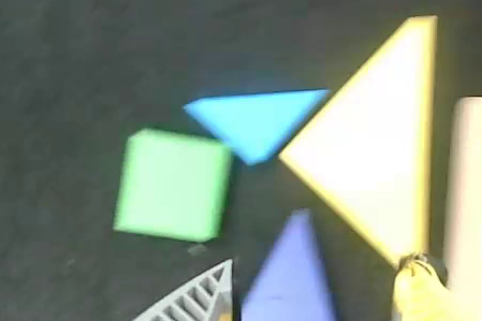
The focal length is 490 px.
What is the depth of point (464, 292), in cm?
17.5
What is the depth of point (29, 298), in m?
0.187
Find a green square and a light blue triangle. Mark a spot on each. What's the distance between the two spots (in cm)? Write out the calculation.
Green square: pixel (174, 175), depth ≈ 17.4 cm
Light blue triangle: pixel (253, 123), depth ≈ 17.8 cm
Offset in the image plane ≈ 3.4 cm
Depth offset = 17.8 - 17.4 = 0.4 cm
Straight-line distance = √(offset in the image plane² + depth offset²) = √(3.4² + 0.4²) = 3.4 cm
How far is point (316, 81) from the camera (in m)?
0.180
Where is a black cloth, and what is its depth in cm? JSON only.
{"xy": [64, 50], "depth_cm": 18.6}
